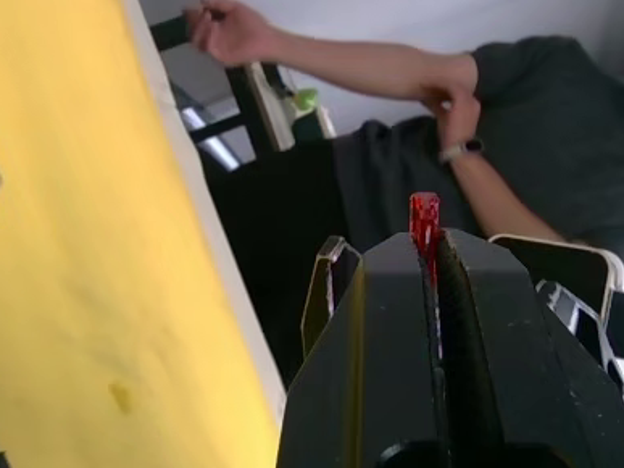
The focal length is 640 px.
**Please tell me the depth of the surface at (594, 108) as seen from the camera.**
Approximately 0.940 metres.

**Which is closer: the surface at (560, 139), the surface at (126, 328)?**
The surface at (126, 328).

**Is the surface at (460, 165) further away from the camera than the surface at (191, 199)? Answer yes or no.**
Yes.

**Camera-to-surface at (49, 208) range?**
Approximately 0.354 metres.

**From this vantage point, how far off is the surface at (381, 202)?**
Approximately 0.935 metres.

